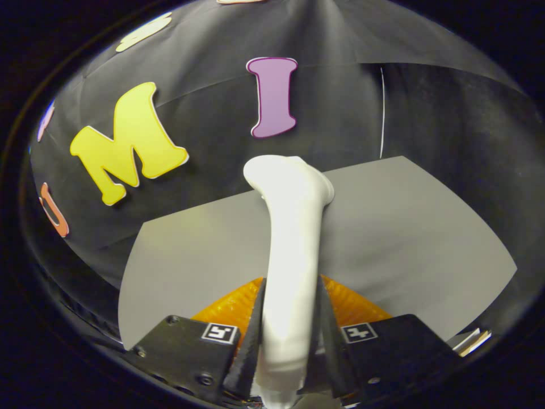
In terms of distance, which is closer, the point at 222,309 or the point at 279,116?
the point at 222,309

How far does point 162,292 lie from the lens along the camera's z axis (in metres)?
0.156

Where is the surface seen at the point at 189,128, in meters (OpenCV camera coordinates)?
(-0.226, -0.229, 0.409)

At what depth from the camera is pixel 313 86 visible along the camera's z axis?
400 mm

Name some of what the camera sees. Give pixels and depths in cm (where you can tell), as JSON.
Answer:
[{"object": "black booth wall", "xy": [437, 125], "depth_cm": 26.0}, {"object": "orange ribbed cloth", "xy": [231, 309], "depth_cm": 8.9}, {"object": "white garment steamer", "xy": [290, 238]}, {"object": "thin white cord", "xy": [383, 114]}, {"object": "grey tabletop sheet", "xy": [182, 255], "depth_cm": 19.7}]

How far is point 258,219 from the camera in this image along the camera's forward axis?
22.3 cm

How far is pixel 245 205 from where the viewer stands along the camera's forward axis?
0.255 metres

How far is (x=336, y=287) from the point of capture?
109mm

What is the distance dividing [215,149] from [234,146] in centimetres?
5.6

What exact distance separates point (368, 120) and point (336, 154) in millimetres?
176

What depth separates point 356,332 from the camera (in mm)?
53

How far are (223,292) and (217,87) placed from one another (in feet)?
1.619

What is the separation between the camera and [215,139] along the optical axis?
45.7 cm

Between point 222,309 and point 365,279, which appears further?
point 365,279

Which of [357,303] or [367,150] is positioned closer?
[357,303]

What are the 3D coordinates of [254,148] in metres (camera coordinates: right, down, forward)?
(-0.056, -0.187, 0.513)

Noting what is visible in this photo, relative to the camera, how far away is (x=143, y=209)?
1.594ft

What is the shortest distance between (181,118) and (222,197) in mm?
310
